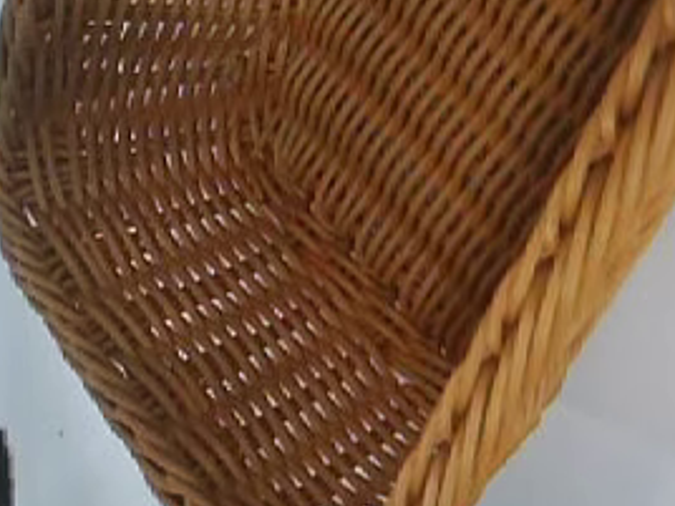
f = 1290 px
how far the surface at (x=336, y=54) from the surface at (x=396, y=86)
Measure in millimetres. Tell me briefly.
Estimated: 25 millimetres.
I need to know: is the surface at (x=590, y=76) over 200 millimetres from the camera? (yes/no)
Yes
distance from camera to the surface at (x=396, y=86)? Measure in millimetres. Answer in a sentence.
It's roughly 348 millimetres from the lens.
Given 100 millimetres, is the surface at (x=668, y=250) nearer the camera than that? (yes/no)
No
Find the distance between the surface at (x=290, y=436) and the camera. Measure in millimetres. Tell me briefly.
Depth: 341 millimetres.
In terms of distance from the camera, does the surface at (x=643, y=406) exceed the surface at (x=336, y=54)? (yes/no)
No
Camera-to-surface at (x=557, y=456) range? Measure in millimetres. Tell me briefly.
Roughly 338 millimetres from the viewpoint.
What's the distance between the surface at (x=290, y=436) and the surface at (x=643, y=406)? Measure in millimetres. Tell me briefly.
Around 91 millimetres, point to point.
